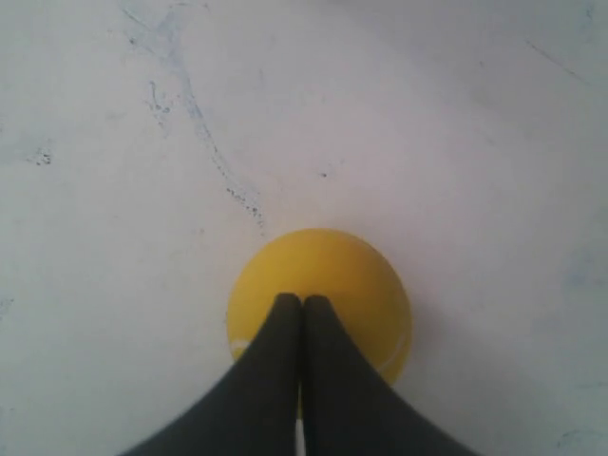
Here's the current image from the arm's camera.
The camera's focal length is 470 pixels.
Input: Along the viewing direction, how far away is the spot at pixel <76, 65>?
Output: 178 millimeters
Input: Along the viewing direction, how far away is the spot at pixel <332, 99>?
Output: 179 millimeters
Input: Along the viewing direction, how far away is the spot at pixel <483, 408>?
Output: 181 millimeters
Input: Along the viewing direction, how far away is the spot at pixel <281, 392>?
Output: 75 millimeters
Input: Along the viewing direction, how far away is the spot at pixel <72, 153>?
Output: 179 millimeters
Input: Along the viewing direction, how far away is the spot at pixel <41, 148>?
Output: 178 millimeters
